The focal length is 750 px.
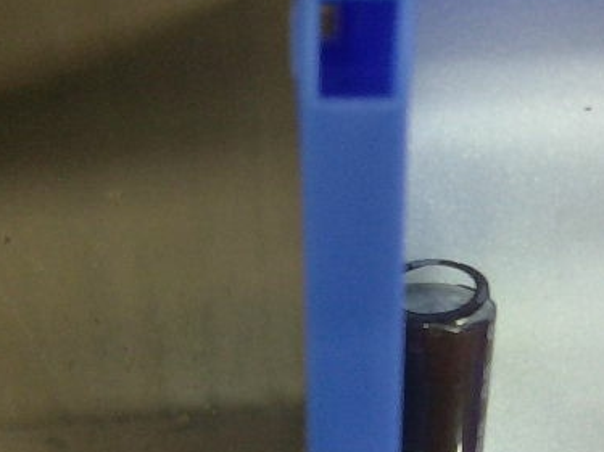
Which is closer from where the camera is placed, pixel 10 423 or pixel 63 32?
pixel 63 32

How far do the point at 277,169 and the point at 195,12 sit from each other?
51mm

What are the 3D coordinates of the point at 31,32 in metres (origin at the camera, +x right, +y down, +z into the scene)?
(-0.074, -0.053, 0.207)

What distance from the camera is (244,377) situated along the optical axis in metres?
0.248

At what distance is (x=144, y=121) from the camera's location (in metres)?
0.217

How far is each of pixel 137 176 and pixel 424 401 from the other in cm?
10.6

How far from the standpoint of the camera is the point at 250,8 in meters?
0.209

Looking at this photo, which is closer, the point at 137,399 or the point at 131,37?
the point at 131,37

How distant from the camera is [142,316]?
0.239m

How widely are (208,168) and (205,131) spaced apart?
0.037 ft

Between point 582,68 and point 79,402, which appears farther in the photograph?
point 79,402

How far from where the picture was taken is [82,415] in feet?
0.813

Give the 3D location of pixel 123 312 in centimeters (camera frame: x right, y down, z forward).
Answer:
(-5.7, 2.8, 23.8)

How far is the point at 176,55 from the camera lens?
0.212 m

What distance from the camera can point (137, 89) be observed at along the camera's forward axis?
21.4cm

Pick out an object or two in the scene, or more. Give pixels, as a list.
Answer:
- blue wall (350, 353)

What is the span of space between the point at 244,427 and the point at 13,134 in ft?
0.398

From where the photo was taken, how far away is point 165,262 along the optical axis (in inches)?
9.18
